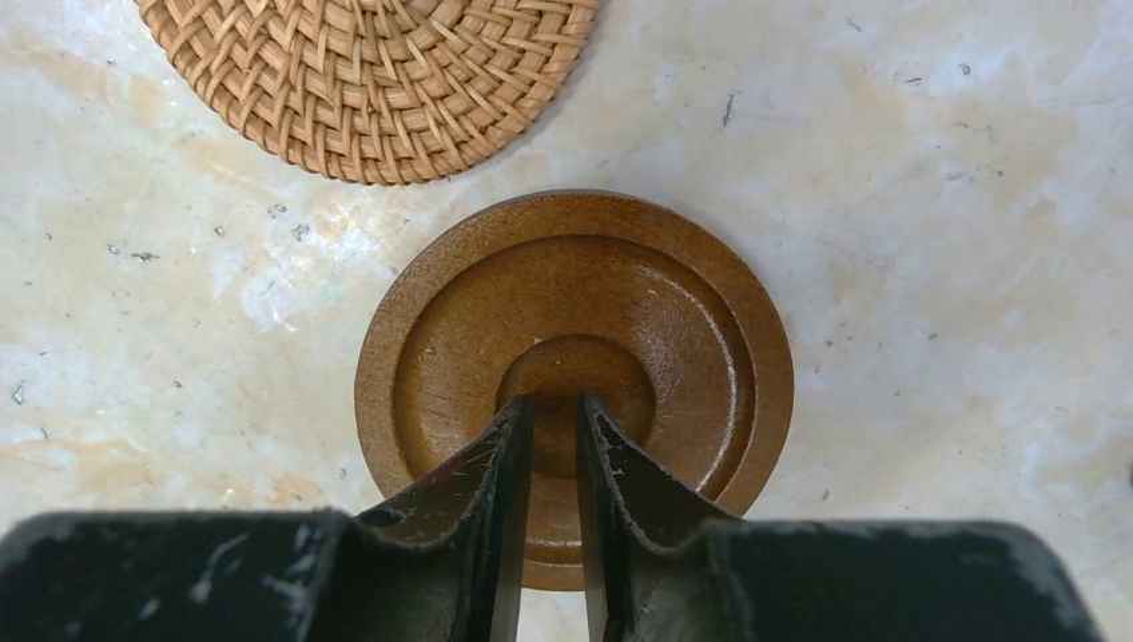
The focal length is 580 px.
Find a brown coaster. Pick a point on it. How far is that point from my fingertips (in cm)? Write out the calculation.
Where the fingertips would meet: at (551, 404), depth ≈ 14.9 cm
Brown coaster: at (576, 293), depth ≈ 14.2 cm
Forward = object depth − fingertip depth = 14.2 − 14.9 = -0.7 cm
Right of the fingertips ≈ 0.6 cm
Down from the fingertips ≈ -2.8 cm
Distance = √(forward² + right² + down²) = √((-0.7)² + 0.6² + (-2.8)²) = 2.9 cm
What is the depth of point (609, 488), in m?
0.086
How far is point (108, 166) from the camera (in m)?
0.131
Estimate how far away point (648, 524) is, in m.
0.071
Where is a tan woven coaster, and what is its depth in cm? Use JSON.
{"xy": [384, 90], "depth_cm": 12.5}
